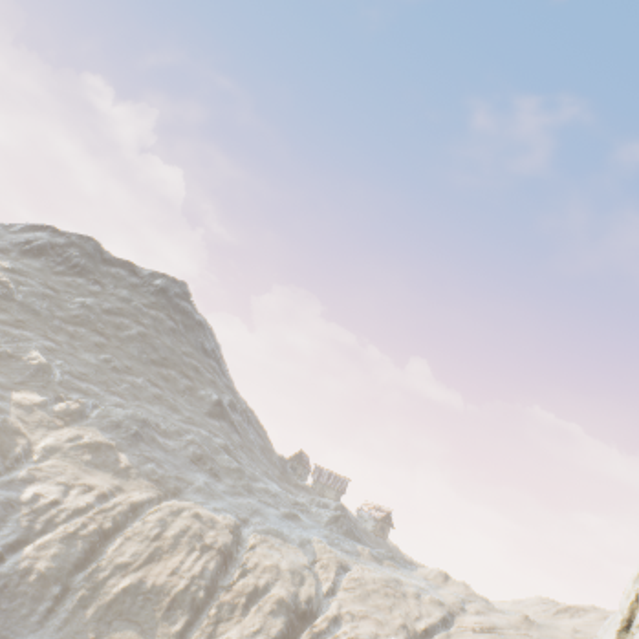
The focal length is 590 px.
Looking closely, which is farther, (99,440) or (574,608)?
(574,608)

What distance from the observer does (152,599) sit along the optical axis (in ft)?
150

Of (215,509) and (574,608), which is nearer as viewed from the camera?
(215,509)

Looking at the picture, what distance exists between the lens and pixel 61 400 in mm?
71221

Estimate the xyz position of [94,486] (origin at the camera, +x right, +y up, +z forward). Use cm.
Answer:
(-2063, -1462, 5676)

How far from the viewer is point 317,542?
68915 mm

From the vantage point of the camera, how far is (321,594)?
187ft

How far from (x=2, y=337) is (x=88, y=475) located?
95.8 feet

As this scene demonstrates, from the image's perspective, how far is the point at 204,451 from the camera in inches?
3220

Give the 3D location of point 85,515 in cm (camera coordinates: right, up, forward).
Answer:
(-1936, -1557, 5156)

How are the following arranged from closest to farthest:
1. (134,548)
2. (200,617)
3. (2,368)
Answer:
1. (200,617)
2. (134,548)
3. (2,368)

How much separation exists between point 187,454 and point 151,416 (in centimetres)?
854

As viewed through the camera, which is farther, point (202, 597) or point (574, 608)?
point (574, 608)

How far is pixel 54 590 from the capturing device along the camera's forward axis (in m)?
42.5

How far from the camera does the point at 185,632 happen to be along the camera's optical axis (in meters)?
44.5

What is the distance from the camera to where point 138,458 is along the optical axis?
67.3 meters

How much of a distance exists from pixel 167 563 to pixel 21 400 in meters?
27.7

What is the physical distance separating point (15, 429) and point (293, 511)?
3691 cm

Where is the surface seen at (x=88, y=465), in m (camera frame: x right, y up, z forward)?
(-22.65, -13.72, 60.52)

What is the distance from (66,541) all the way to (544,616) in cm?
5564

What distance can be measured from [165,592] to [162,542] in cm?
564

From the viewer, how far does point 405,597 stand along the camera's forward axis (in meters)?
60.8

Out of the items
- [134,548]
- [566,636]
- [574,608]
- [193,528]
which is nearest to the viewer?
[134,548]
